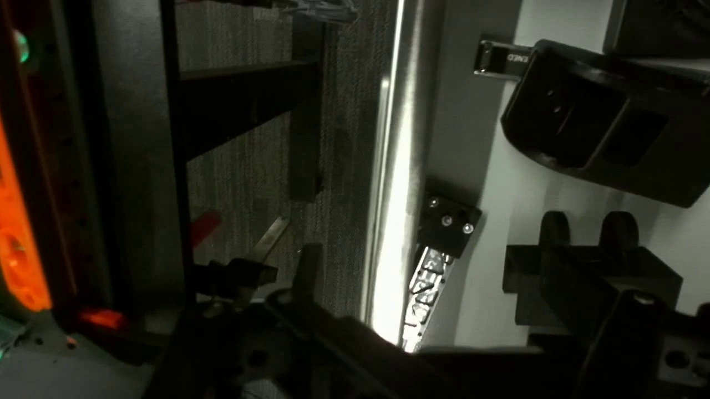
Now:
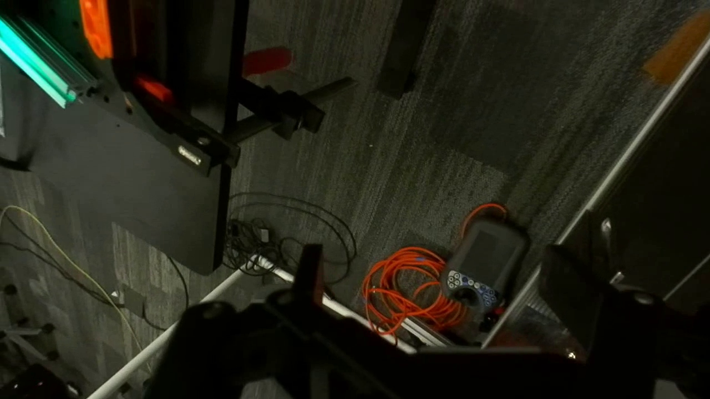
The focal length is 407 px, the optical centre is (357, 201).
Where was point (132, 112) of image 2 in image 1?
[75, 347]
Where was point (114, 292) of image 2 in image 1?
out of view
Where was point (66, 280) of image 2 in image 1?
out of view
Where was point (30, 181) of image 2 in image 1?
out of view
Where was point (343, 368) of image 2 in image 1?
on the gripper
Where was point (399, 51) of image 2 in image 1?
[300, 160]
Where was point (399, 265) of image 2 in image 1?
hidden
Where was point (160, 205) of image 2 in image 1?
out of view
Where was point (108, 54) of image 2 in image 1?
[47, 305]
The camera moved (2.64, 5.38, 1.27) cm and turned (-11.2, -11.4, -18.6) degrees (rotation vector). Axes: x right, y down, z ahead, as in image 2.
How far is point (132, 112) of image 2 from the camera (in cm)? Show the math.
Match in image 1: (75, 347)
Lens distortion: small
With the camera's turn undone = (75, 347) rotated by (11.2, 11.4, 18.6) degrees = (172, 181)
Parallax in y = 181 - 112 = 69 px
Pixels from centre = 181 - 201 = -20 px
Depth = (focal length × move down - pixels from centre × move ahead) / parallax = (407 × 5.38 - (-20) × 1.27) / 69 = (2189.66 - (-25.4)) / 69 = 2215.06 / 69 = 32.1 cm
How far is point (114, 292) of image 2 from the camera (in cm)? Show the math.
Match in image 1: out of view, so can't triangulate
Depth by eye ≈ 227.4 cm
